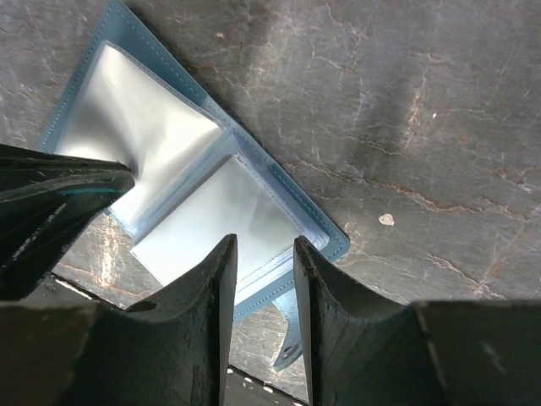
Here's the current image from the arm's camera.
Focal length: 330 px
Measured at the fingertips, my distance to the light-blue card holder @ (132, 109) is nine centimetres.
